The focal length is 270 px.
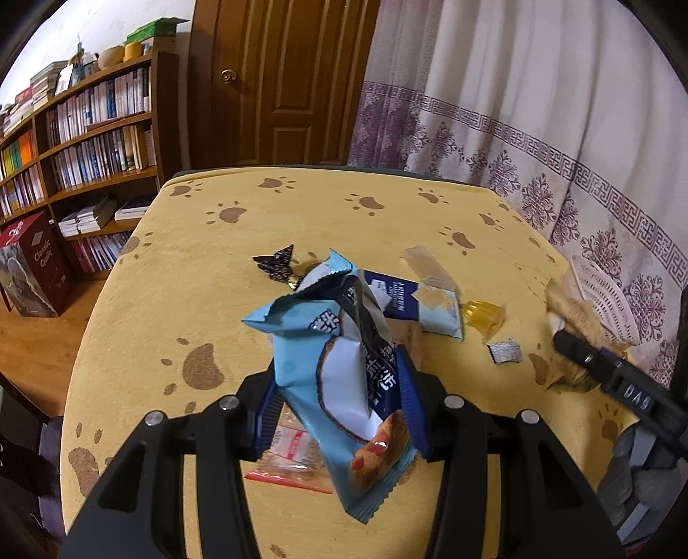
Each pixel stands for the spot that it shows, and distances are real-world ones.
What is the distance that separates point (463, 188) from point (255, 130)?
0.976 meters

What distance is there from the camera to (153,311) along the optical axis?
0.219 m

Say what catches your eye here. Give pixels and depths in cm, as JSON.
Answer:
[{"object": "loose wrappers", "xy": [424, 301], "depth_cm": 26.4}, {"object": "small silver wrapper", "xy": [505, 351], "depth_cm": 23.6}, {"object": "yellow jelly cup", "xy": [484, 314], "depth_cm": 25.3}, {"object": "blue packet", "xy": [340, 357], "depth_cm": 9.3}]

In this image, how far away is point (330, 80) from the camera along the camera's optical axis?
941mm

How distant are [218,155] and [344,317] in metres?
1.313

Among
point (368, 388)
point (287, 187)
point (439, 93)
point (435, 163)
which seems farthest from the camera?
point (435, 163)

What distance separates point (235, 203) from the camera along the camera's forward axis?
373mm

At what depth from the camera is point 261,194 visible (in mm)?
400

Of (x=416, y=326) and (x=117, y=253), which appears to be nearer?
(x=416, y=326)

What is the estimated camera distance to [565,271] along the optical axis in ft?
1.311

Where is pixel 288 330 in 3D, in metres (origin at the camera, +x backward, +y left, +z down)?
(-0.095, 0.020, 0.017)

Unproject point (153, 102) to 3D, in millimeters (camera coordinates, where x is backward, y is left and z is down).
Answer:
(-622, 711, -686)

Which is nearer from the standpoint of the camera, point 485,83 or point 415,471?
point 415,471

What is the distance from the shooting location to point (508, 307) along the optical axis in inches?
11.88

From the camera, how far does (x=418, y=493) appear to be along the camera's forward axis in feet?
0.478

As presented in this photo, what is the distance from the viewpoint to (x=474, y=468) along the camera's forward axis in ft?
0.152

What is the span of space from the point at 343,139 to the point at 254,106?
46.5 centimetres

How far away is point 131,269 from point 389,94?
0.934 m
